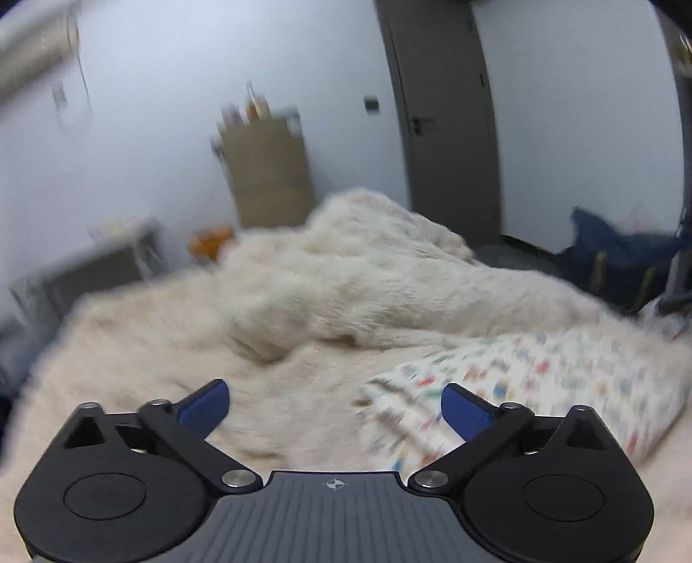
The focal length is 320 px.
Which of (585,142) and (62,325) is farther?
(62,325)

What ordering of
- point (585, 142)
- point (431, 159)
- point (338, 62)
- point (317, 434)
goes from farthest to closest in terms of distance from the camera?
point (431, 159), point (338, 62), point (585, 142), point (317, 434)

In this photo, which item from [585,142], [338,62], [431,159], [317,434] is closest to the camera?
[317,434]

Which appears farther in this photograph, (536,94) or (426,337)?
(536,94)

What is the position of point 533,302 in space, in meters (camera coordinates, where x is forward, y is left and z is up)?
(0.373, -0.265, 0.008)

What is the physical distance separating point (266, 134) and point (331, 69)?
711mm

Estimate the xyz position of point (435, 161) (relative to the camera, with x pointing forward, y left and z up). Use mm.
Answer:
(1837, -638, 929)

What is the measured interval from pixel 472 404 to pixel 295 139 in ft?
4.751

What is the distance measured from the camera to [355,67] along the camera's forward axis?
1.515 meters

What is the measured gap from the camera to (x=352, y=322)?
39.2cm

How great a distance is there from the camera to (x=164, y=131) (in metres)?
1.422

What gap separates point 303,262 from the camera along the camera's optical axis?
485mm

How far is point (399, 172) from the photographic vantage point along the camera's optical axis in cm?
185.1

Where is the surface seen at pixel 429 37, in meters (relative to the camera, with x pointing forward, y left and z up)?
(1.459, -0.607, 1.735)

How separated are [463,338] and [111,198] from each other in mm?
1965

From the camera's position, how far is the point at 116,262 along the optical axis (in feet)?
4.845

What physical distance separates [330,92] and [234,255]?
1.420 meters

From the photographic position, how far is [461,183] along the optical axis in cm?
193.6

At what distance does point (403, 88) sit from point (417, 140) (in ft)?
1.143

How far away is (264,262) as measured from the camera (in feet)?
1.950

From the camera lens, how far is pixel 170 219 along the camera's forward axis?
164.1 cm

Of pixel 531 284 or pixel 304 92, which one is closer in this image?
pixel 531 284

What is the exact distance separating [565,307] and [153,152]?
76.16 inches
